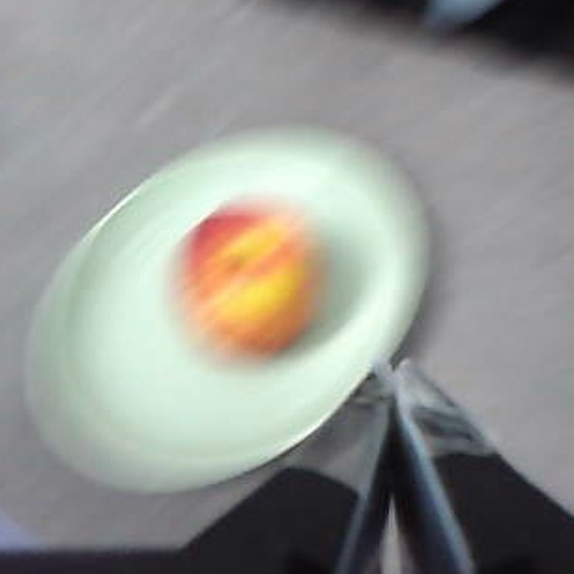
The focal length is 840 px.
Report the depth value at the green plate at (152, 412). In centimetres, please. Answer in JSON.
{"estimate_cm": 43.5}
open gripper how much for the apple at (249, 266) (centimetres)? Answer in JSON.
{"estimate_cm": 6.8}
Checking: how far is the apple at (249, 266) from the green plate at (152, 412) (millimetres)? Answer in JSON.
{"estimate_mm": 102}
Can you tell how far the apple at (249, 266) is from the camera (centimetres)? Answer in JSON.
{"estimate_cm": 39.8}
